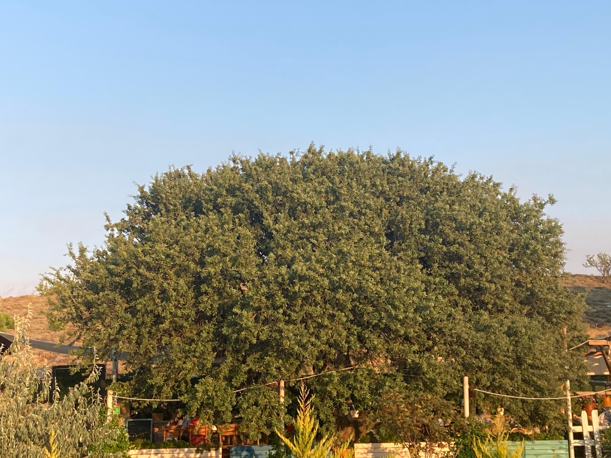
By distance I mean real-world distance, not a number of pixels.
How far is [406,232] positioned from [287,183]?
5.92m

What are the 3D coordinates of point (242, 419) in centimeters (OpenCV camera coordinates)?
(-241, 733, 2273)

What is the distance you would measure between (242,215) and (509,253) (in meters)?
12.7

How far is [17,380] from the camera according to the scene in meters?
15.8

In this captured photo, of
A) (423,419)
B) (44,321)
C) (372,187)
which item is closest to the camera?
(423,419)

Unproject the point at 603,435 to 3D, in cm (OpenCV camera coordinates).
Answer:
(1148, 796, 2280)

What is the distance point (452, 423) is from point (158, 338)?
11.7 metres

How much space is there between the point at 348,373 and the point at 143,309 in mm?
8197

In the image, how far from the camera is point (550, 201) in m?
29.8

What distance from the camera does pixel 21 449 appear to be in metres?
14.5

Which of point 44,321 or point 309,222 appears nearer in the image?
point 309,222

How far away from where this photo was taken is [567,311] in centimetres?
2803

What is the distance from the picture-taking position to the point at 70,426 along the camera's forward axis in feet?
51.5

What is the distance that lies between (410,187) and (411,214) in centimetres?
235

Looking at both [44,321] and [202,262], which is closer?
[202,262]

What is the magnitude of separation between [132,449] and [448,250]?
15.4m

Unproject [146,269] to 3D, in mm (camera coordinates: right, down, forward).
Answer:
(-6339, 1614, 23672)

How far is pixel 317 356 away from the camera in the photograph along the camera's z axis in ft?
76.4

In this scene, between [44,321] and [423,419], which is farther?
[44,321]

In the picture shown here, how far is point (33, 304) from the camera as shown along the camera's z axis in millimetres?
64375

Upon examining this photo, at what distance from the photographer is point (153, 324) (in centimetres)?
2341

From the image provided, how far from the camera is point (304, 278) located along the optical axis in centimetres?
2288

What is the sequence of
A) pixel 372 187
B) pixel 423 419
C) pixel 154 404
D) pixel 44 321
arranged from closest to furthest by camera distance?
pixel 423 419 < pixel 154 404 < pixel 372 187 < pixel 44 321
